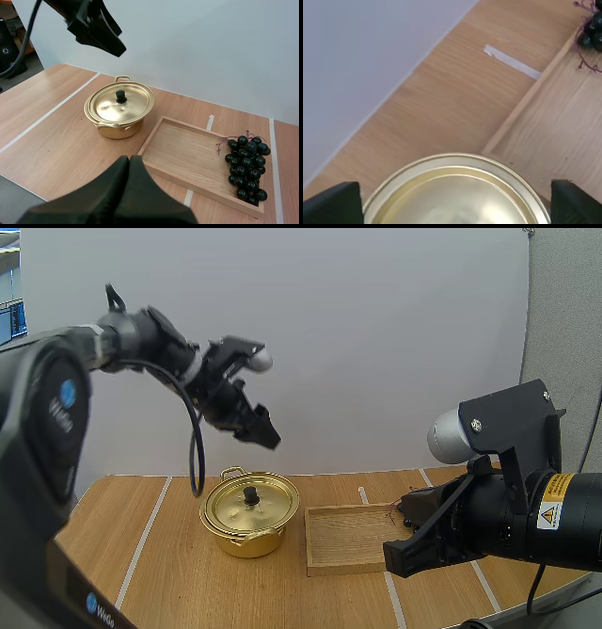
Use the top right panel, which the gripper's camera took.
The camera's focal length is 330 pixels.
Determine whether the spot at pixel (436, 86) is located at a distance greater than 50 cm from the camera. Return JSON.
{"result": false}

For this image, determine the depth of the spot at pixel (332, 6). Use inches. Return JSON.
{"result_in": 12.1}

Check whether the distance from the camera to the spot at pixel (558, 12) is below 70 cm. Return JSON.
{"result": true}

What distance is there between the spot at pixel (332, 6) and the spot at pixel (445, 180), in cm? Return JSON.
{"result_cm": 18.7}

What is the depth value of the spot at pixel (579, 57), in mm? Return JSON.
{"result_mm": 353}

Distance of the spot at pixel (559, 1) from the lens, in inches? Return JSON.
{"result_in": 15.6}

